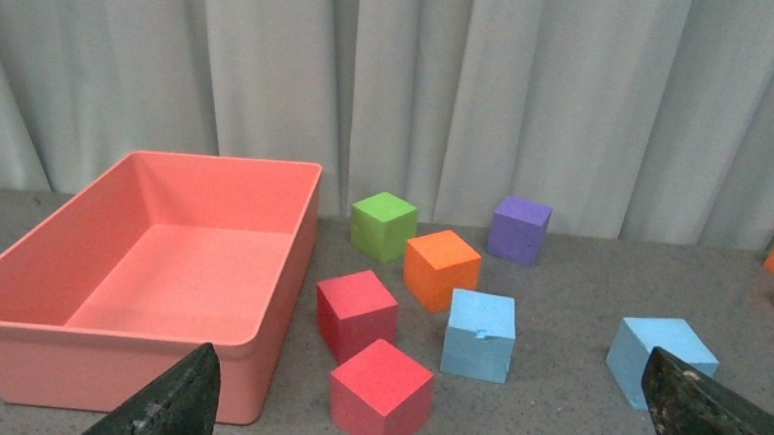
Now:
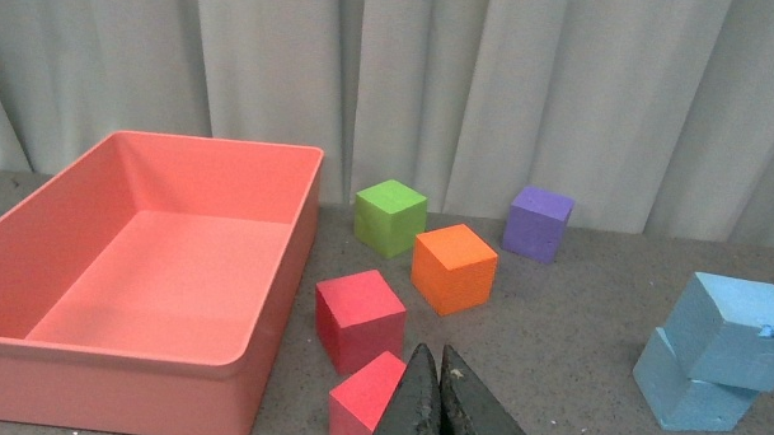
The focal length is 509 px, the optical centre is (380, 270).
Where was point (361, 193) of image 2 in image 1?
[357, 205]
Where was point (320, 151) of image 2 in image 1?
[319, 167]
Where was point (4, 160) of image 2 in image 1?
[26, 180]
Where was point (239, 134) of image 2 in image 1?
[244, 152]
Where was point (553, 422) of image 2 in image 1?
[532, 402]
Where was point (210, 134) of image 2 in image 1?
[217, 152]
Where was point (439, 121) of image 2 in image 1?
[427, 138]
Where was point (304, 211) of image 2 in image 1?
[304, 222]
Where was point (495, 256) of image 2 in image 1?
[478, 257]
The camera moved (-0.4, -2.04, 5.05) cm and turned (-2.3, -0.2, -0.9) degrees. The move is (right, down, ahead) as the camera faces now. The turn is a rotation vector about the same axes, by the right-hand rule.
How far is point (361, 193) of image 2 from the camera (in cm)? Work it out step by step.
Match in image 1: (357, 205)
Lens distortion: small
With the camera's turn undone = (357, 205) rotated by (2.3, 0.2, 0.9) degrees = (360, 184)
Shift in y = 184 - 193 = -9 px, too small to triangulate
Estimated depth ≈ 58.1 cm
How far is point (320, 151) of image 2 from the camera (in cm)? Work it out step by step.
Match in image 1: (319, 167)
Lens distortion: small
With the camera's turn undone = (319, 167) rotated by (2.3, 0.2, 0.9) degrees = (322, 145)
Shift in y = 145 - 151 = -6 px, too small to triangulate
Estimated depth ≈ 56.1 cm
